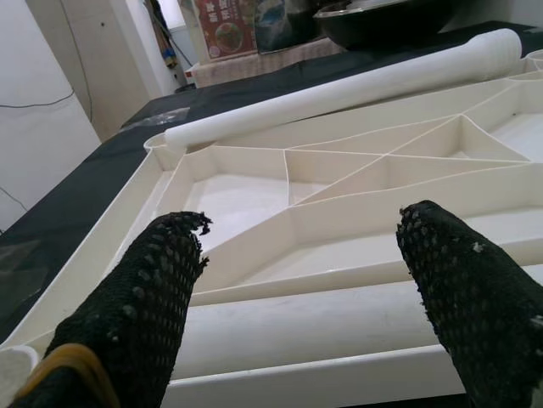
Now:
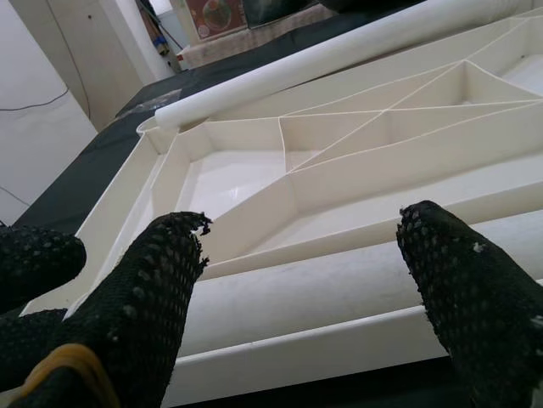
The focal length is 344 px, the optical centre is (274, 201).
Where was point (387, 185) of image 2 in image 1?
[382, 227]
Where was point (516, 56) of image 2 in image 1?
[508, 114]
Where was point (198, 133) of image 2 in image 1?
[205, 155]
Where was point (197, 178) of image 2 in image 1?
[200, 199]
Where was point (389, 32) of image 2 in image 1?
[393, 79]
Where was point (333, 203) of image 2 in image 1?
[331, 239]
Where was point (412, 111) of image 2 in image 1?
[411, 159]
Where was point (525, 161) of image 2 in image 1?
[511, 217]
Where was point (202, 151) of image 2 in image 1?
[206, 173]
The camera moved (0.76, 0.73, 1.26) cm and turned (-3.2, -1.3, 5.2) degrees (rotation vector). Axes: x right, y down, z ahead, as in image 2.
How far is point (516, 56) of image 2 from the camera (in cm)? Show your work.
Match in image 1: (508, 114)
Lens distortion: small
With the camera's turn undone = (508, 114) rotated by (3.2, 1.3, -5.2) degrees = (514, 70)
Disparity in y = 70 - 56 = 14 px
Pixels from centre = 70 - 201 = -131 px
Depth = (focal length * move down - pixels from centre * move ahead) / disparity = (344 * 0.73 - (-131) * 1.26) / 14 = (251.12 - (-165.06)) / 14 = 416.18 / 14 = 29.7 cm
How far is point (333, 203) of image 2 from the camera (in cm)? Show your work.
Match in image 1: (331, 239)
Lens distortion: small
With the camera's turn undone = (331, 239) rotated by (3.2, 1.3, -5.2) degrees = (341, 214)
Disparity in y = 214 - 203 = 11 px
Pixels from centre = 214 - 201 = 13 px
Depth = (focal length * move down - pixels from centre * move ahead) / disparity = (344 * 0.73 - 13 * 1.26) / 11 = (251.12 - 16.38) / 11 = 234.74 / 11 = 21.3 cm
